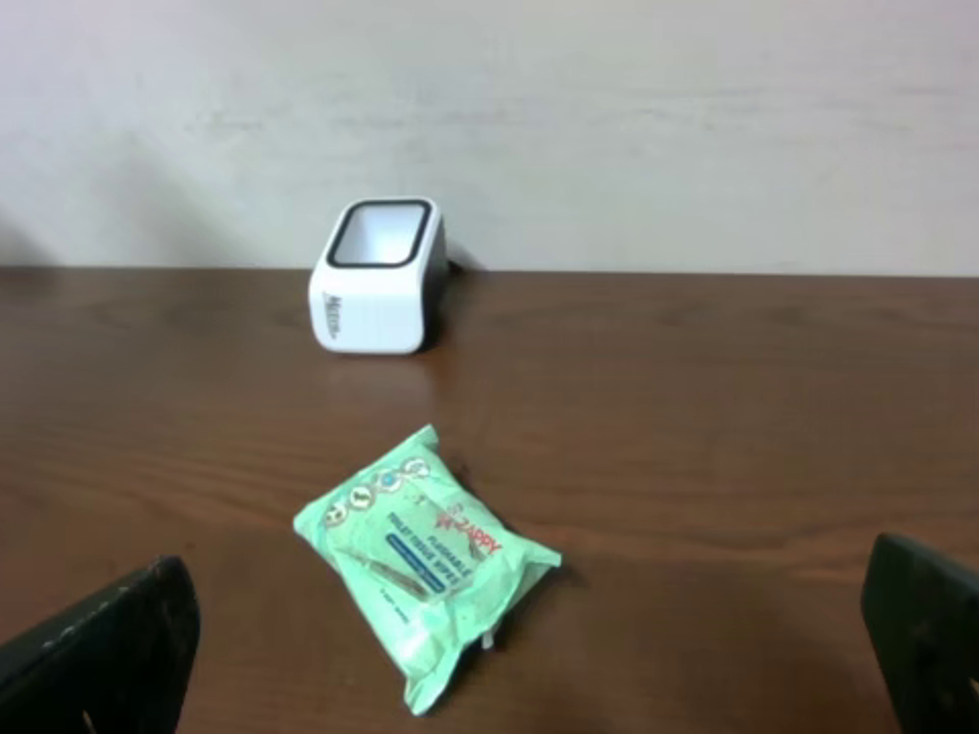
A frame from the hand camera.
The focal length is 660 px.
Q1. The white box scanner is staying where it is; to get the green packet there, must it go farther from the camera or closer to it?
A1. farther

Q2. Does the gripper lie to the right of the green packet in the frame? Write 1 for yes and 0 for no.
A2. 1

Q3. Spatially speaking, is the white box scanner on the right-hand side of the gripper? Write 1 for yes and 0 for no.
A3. 0

